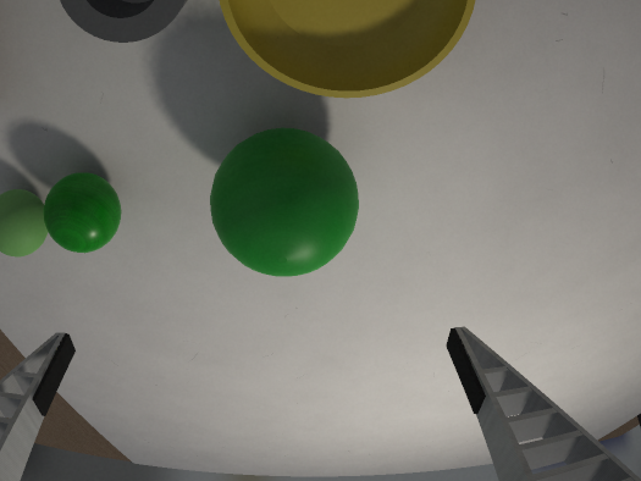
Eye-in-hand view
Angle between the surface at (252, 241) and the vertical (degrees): 66
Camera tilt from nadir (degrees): 48
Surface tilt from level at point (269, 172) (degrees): 63
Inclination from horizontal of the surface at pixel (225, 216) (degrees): 51
